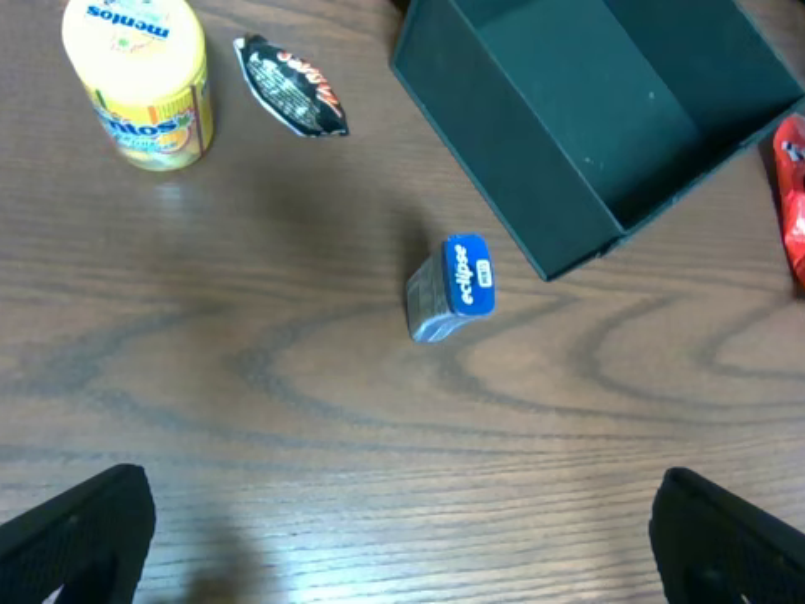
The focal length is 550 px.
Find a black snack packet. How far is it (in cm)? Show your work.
Pixel: (287, 83)
Edge pixels: (234, 41), (346, 135)
Span in pixels = sqrt((346 - 234)^2 + (135 - 41)^2) = 146 px
Real span: about 8.4 cm
Distance = focal length * real span / span in pixels = 550 * 8.4 / 146 = 31.6 cm
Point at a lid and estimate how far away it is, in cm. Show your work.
Pixel: (131, 39)
Edge pixels: (66, 52), (203, 52)
Span in pixels = 203 - 66 = 137 px
Real span: about 5.5 cm
Distance = focal length * real span / span in pixels = 550 * 5.5 / 137 = 22.1 cm
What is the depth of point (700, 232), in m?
0.400
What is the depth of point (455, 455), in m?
0.313
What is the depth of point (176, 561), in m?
0.265
